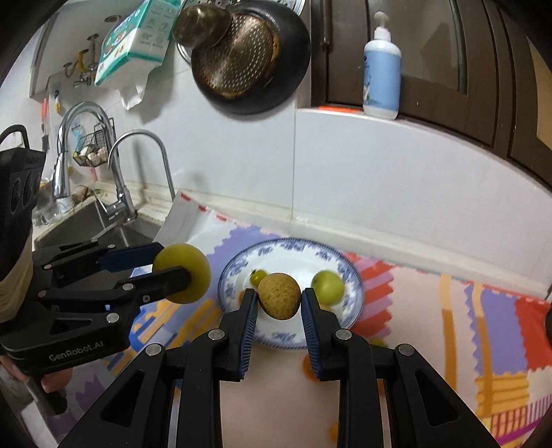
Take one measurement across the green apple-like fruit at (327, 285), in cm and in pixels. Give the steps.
Actual size: about 4.7 cm
Endpoints: (320, 271), (336, 303)
Size in pixels = sqrt((336 - 320)^2 + (303 - 271)^2) = 36 px
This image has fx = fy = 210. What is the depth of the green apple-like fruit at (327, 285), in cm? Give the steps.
Depth = focal length * actual size / size in pixels = 210 * 4.7 / 36 = 27.4 cm
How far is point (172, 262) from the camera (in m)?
0.135
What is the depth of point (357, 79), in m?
0.269
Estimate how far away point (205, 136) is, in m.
0.381
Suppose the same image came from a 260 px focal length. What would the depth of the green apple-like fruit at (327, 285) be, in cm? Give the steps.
Depth = focal length * actual size / size in pixels = 260 * 4.7 / 36 = 33.9 cm
